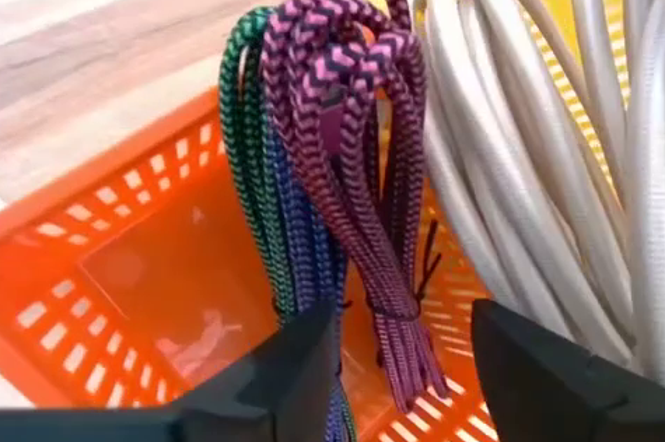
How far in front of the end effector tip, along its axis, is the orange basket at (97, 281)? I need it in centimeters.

To be level with the orange basket at (97, 281), the gripper must still advance 2.7 centimetres.

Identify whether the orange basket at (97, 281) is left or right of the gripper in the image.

The orange basket at (97, 281) is positioned to the gripper's left.

